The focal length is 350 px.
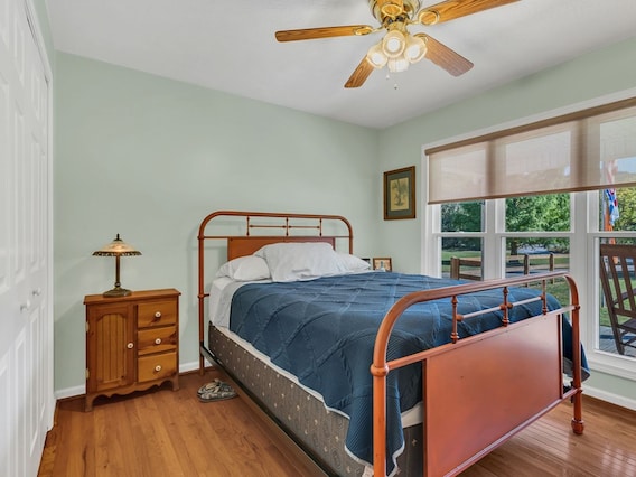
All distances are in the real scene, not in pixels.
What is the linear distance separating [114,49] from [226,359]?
2402mm

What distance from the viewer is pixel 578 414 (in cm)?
205

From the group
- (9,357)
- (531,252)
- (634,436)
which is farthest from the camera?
(531,252)

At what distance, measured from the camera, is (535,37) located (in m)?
2.31

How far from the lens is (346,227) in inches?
162

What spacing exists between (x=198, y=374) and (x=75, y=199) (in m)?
1.69

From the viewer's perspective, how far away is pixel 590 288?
8.48 ft

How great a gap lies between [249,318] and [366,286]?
85cm

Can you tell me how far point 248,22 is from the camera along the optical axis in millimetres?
2250

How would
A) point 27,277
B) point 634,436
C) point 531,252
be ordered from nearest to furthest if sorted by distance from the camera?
point 27,277, point 634,436, point 531,252

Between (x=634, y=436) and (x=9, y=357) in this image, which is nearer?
(x=9, y=357)

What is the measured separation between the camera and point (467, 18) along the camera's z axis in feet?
6.95

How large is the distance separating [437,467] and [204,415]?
161cm

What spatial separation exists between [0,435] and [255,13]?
230 cm

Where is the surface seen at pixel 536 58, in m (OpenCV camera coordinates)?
(1.64, -1.35, 2.59)

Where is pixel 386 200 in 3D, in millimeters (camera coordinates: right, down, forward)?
(836, -453, 4248)

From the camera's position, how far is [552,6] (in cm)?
200

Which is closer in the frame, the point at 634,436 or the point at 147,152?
the point at 634,436

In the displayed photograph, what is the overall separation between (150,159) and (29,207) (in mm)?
1423

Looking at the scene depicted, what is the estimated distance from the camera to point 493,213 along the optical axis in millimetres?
3251

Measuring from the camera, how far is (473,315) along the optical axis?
4.77 ft

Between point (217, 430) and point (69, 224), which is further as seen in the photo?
point (69, 224)

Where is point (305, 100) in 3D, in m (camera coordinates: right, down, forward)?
(-0.12, -1.35, 3.46)
